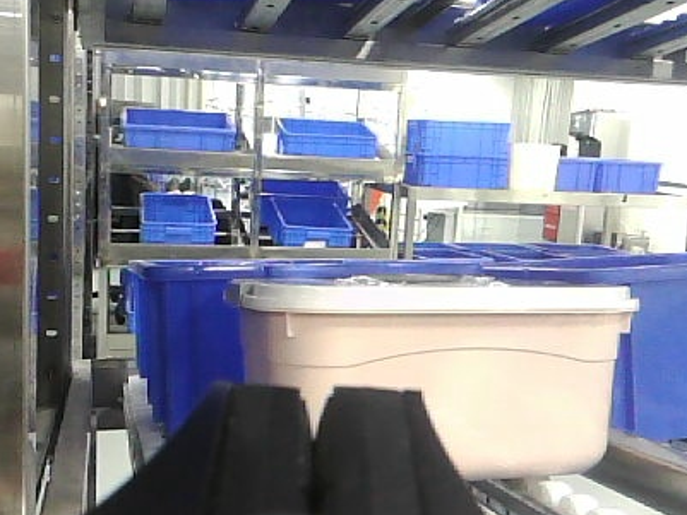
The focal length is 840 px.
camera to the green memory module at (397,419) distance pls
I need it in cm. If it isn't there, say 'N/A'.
N/A

What's the depth of the surface at (470,355) in this frame? I need it in cm.
62.8 cm

Point to a white bin, then give the depth in cm. If it isn't there, say 'N/A'.
(470,378), 63.0 cm

How far back from the lens is the surface at (454,331)? I need it in cm.
62.2 cm

